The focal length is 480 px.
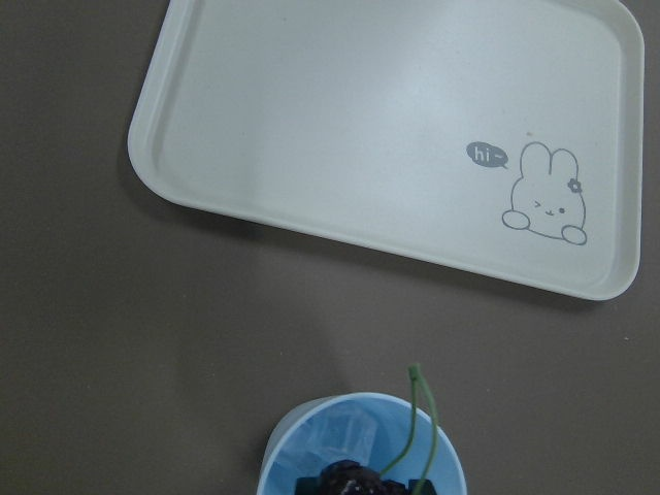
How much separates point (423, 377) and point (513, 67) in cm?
21.2

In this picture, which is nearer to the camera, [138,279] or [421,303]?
[138,279]

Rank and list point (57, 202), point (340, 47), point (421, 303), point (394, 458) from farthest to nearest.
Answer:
point (340, 47) → point (421, 303) → point (57, 202) → point (394, 458)

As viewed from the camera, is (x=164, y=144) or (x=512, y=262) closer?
(x=164, y=144)

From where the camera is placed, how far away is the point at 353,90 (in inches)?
11.42

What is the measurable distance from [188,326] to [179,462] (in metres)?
0.07

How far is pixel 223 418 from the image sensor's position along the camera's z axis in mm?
238

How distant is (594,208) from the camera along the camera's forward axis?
311 millimetres

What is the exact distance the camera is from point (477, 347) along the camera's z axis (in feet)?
0.90

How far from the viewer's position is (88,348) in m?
0.23

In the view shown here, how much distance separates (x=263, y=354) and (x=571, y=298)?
0.19 metres

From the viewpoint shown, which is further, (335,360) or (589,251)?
(589,251)

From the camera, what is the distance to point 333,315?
0.26 meters

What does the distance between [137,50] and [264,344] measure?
0.18 meters

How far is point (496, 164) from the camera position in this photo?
30.2 cm

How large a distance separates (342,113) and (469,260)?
11.5 centimetres

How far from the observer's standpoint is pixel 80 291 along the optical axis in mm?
235

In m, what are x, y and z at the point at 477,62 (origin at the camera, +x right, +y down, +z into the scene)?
(0.097, -0.123, 0.314)

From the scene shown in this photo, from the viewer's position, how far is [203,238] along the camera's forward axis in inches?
9.97

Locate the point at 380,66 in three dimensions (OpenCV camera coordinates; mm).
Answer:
(31, -114, 297)

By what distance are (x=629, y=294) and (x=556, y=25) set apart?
19.1 centimetres

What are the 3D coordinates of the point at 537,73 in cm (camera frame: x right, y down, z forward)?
(14.0, -11.9, 32.3)

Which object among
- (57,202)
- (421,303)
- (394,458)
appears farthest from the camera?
(421,303)
